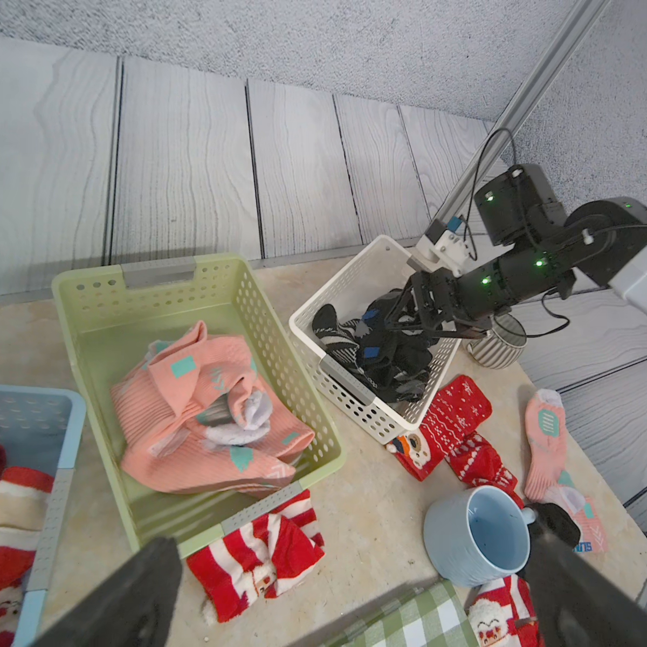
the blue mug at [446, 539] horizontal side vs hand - Right
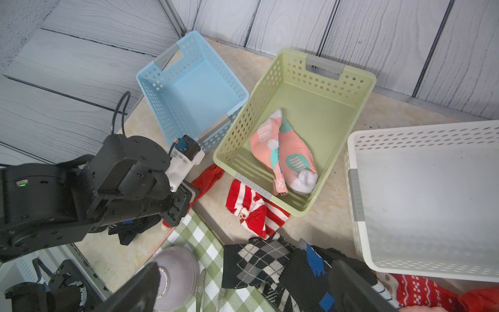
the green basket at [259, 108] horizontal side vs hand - Right
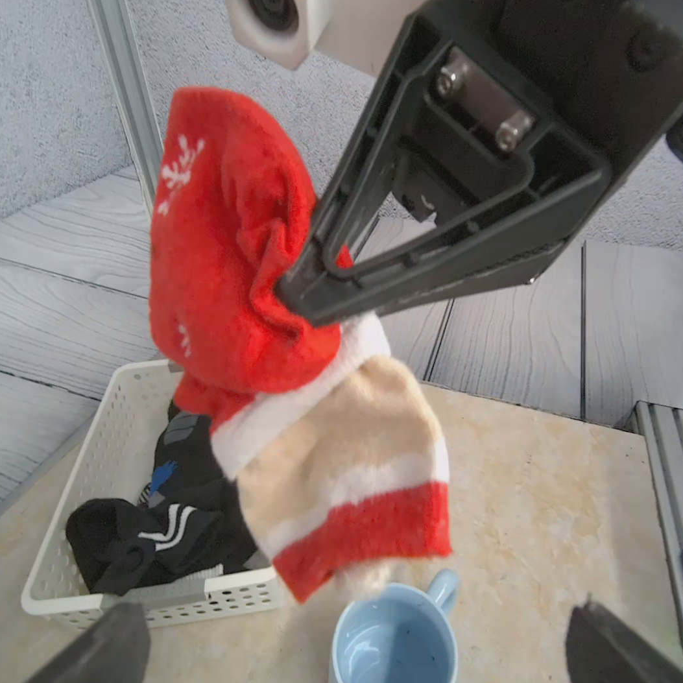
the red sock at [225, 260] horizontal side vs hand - Left
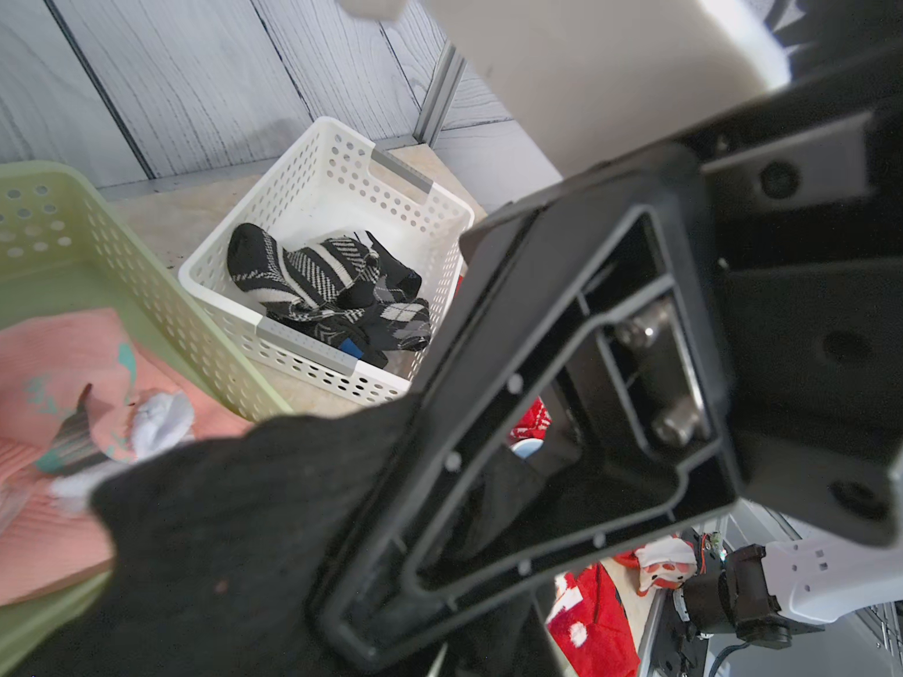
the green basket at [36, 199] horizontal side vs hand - Left
